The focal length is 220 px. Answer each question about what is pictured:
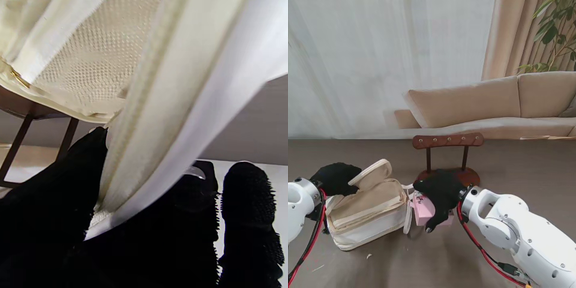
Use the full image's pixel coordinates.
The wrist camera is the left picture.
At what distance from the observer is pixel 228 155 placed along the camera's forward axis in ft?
1.47

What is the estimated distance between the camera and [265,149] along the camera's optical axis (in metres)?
0.40

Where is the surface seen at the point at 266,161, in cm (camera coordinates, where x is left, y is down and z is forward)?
(-23.6, 3.4, 43.4)

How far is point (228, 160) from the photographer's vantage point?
467 millimetres

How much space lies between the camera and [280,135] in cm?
35.3

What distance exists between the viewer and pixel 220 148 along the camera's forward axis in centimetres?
43.2

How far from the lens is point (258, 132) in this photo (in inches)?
14.13

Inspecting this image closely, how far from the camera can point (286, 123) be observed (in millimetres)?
324

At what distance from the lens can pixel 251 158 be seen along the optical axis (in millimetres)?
435

